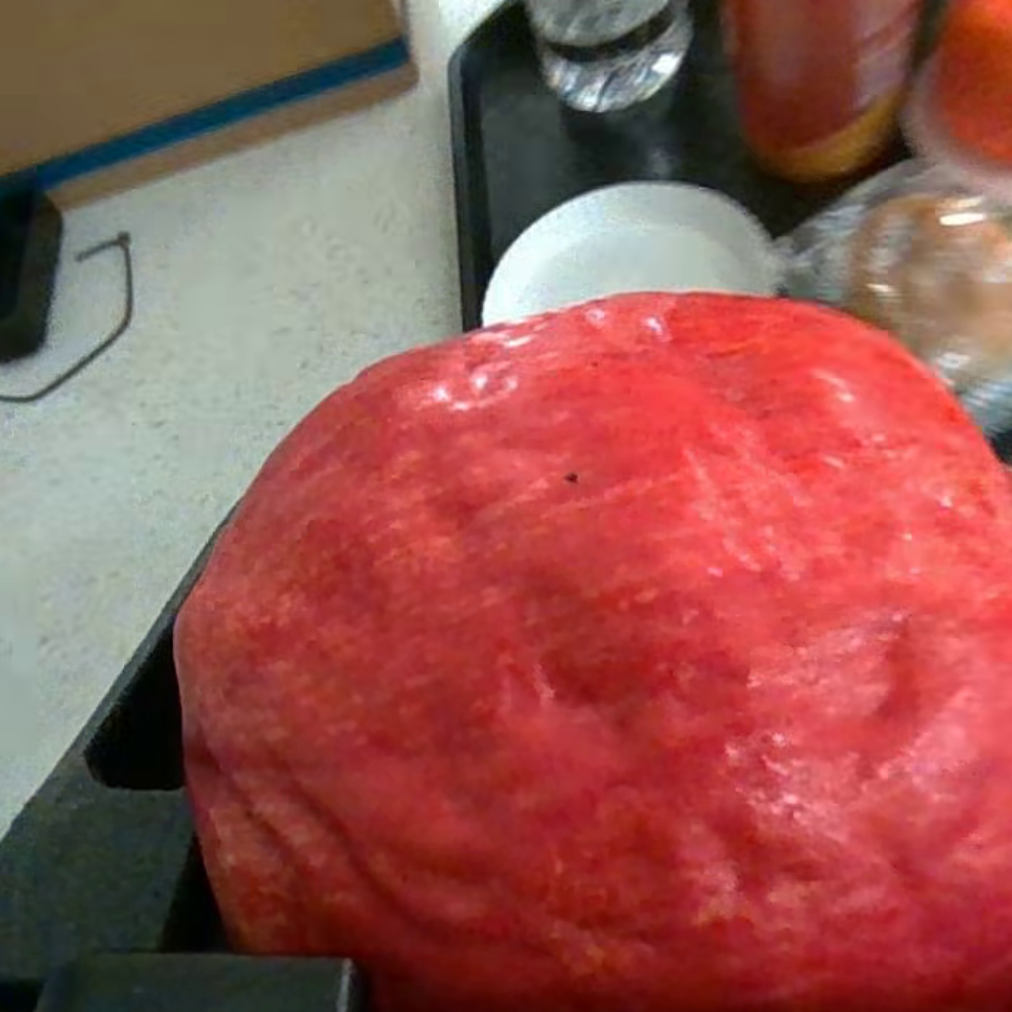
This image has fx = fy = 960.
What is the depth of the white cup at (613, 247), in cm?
36.1
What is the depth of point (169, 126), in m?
0.459
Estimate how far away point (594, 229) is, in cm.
37.4
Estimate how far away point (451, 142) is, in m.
0.417
